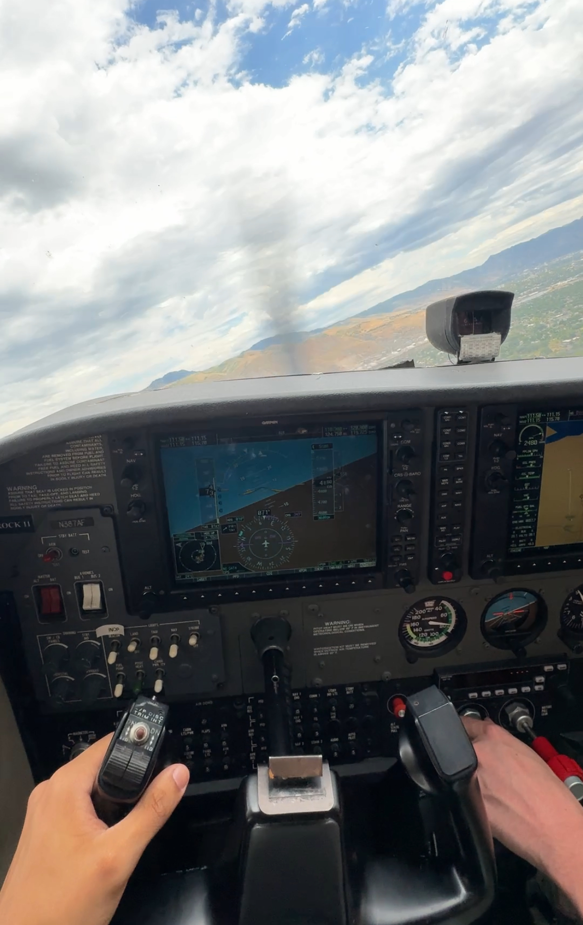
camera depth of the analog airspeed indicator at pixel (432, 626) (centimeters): 75
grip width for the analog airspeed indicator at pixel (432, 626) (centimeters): 8
